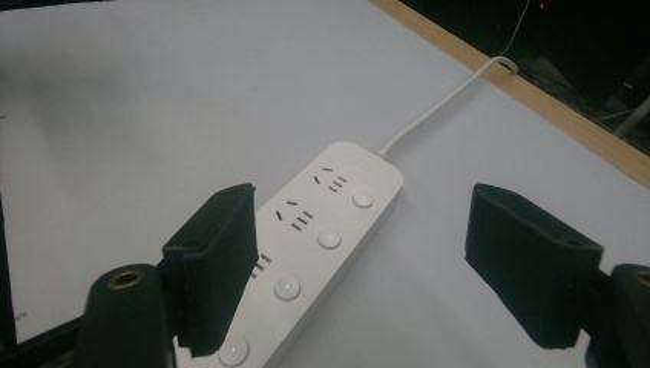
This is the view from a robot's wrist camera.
In this image, the depth of the strip at x=338, y=207 is roughly 9 in.
For the spot at pixel x=482, y=195 versus the spot at pixel x=161, y=132, closer to the camera is the spot at pixel x=482, y=195.
In the real scene, the spot at pixel x=161, y=132 and the strip at x=338, y=207 are separated by 7 in, point to point.
The spot at pixel x=345, y=75 sits 16 in from the camera.
